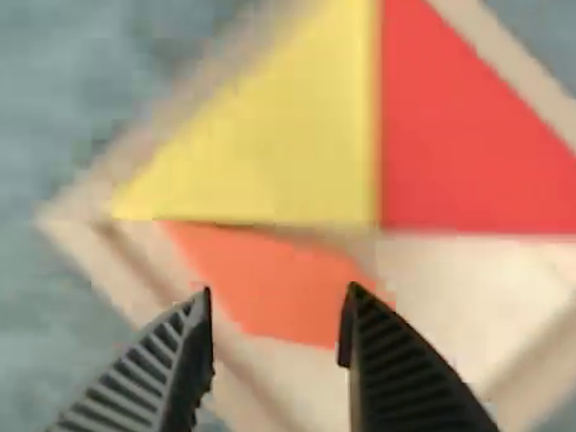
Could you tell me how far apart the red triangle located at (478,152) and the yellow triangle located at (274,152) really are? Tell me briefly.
Somewhere around 1.9 inches.
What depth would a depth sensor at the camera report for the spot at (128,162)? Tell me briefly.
Its depth is about 5.6 inches.
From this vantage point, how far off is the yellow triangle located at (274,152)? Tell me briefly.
Somewhere near 5.6 inches.
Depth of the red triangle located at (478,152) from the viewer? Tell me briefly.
Estimated at 5.6 inches.
